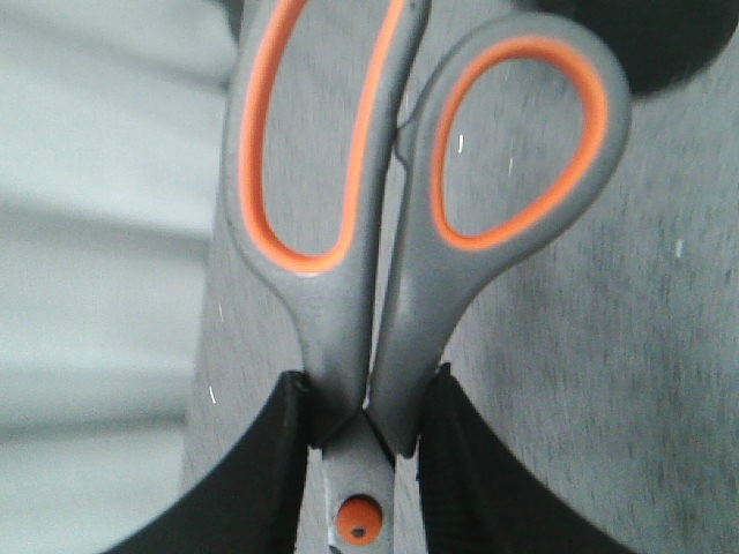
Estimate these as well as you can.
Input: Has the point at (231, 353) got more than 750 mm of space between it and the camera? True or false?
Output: false
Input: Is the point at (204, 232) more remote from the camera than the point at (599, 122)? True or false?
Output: true
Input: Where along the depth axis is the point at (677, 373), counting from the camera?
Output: 251 mm
